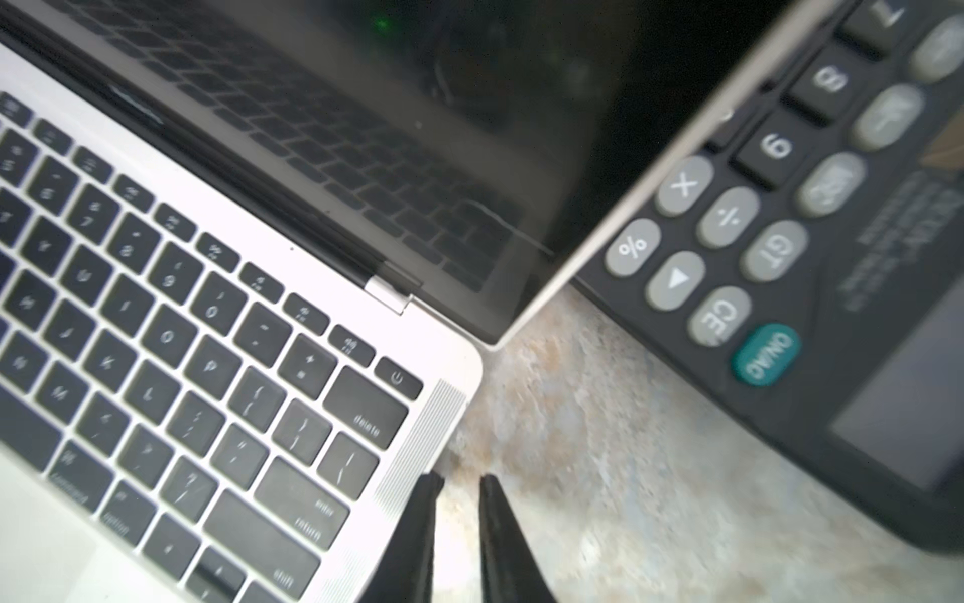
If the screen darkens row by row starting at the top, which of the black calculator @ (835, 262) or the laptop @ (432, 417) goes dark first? the black calculator
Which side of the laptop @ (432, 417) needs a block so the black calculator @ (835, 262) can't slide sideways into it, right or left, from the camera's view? right
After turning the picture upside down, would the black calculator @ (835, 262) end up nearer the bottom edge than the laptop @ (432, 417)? yes
